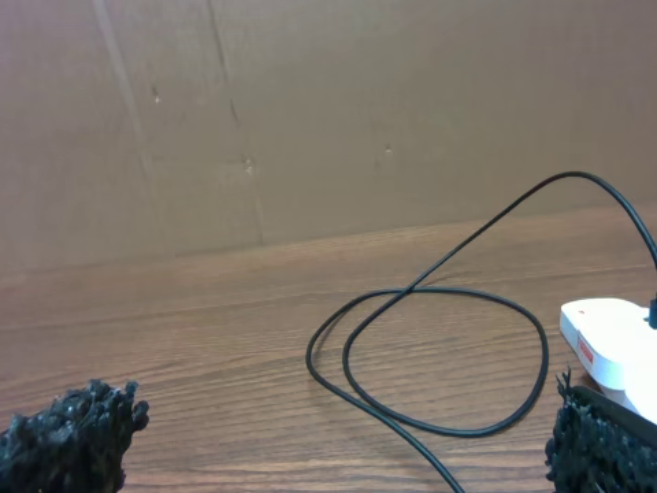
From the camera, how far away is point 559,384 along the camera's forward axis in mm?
317

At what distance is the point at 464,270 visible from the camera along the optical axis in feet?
1.632

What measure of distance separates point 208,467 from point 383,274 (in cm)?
28.0

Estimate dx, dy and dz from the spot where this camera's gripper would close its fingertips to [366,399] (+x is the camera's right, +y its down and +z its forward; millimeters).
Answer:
(26, 85, 253)

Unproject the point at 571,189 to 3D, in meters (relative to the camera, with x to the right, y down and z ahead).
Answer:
(0.331, -0.077, 0.588)

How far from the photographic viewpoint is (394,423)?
30.4cm

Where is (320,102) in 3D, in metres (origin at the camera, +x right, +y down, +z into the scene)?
(-0.009, -0.185, 0.568)

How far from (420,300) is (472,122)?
0.256 meters

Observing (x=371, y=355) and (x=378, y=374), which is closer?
(x=378, y=374)

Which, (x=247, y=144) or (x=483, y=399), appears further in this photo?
(x=247, y=144)

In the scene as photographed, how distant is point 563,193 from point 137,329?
0.565 metres

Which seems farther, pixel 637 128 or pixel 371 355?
pixel 637 128

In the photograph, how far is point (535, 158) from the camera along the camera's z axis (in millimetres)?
575

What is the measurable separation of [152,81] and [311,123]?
0.686 ft

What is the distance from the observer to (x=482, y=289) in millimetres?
457

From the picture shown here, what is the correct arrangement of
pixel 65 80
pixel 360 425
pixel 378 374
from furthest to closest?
1. pixel 65 80
2. pixel 378 374
3. pixel 360 425

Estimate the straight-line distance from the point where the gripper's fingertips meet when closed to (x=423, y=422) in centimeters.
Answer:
24.9

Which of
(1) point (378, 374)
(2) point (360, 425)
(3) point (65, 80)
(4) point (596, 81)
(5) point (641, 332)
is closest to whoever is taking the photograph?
(5) point (641, 332)

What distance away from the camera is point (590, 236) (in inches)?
20.33

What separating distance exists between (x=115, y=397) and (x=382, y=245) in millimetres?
509

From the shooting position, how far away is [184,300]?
0.544 meters

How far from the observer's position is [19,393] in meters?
0.430

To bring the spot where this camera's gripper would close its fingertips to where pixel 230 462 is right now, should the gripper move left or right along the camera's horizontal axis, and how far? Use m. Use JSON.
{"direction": "left", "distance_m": 0.073}

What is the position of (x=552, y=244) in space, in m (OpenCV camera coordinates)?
(0.266, -0.002, 0.516)

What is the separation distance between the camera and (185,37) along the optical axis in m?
0.549

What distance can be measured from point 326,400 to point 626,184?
1.663 ft

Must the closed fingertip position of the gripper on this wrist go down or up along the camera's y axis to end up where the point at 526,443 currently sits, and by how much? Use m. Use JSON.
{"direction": "down", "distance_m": 0.096}
